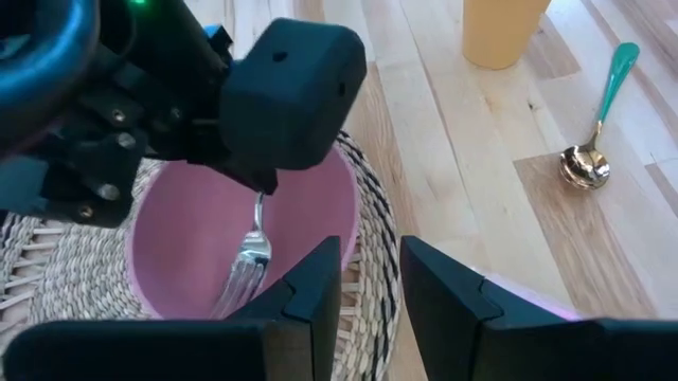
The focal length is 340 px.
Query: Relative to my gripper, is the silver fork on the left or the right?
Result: Left.
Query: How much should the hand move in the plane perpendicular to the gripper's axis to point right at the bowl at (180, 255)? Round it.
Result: Left by 5 inches / down by 3 inches.
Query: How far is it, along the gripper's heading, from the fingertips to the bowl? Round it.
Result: 5 inches.
